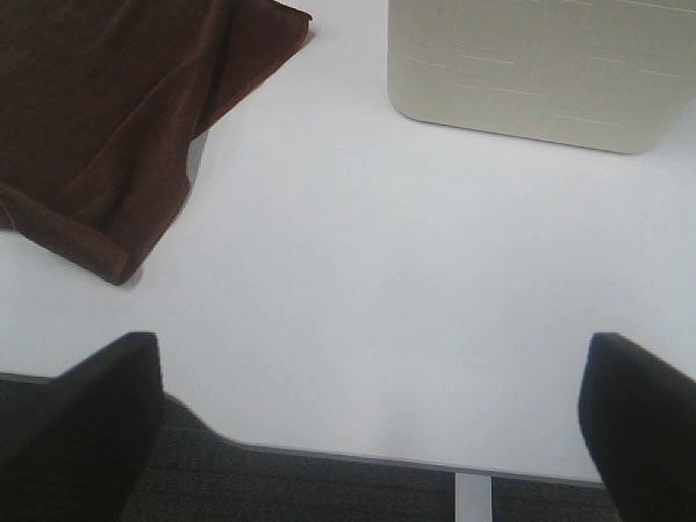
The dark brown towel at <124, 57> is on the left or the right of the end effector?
Left

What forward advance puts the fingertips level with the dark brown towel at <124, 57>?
15.2 inches

